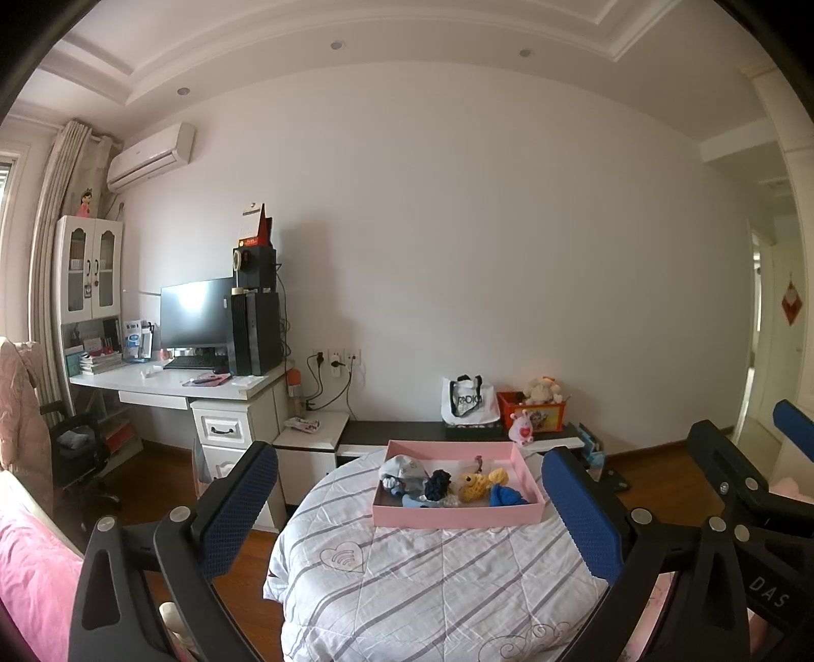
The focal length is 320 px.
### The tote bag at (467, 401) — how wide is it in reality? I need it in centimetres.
It's about 29.0 centimetres across.

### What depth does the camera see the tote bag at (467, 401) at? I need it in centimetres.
The tote bag at (467, 401) sits about 164.0 centimetres away.

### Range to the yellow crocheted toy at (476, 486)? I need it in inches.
It's roughly 24.3 inches from the lens.

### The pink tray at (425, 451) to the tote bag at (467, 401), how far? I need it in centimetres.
Looks like 94.0 centimetres.

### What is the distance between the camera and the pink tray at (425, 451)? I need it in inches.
The pink tray at (425, 451) sits about 28.9 inches away.

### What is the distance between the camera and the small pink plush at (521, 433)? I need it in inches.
Depth: 59.0 inches.

